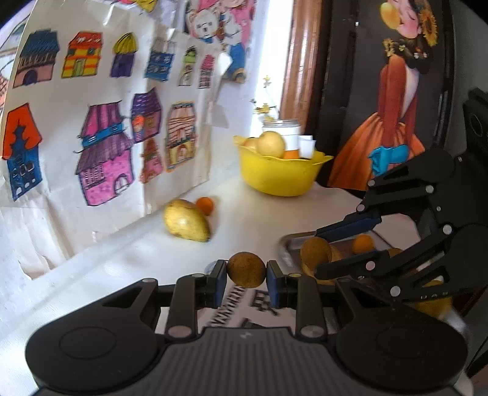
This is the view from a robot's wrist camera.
| the white table @ (244, 213) compared to the small round brown fruit @ (246, 270), nearer | small round brown fruit |
| the yellow mango @ (187, 220) grasp width (centimetres) | 6.3 |
| farther of the yellow bowl @ (280, 176) and the metal tray @ (288, 244) | yellow bowl |
| the yellow mango @ (187, 220) depth estimate (centimetres) | 29.3 |
